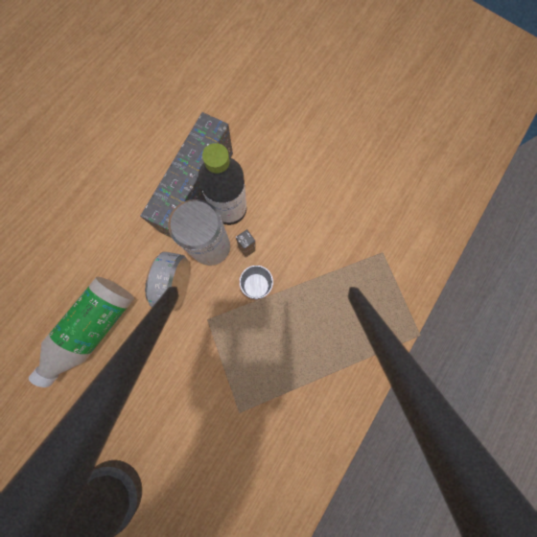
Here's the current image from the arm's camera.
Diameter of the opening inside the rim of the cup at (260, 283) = 4.5 centimeters
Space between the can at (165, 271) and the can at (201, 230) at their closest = 0.7 centimeters
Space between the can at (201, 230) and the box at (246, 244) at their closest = 1.4 centimeters
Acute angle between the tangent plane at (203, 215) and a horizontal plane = 0°
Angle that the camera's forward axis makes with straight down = 10°
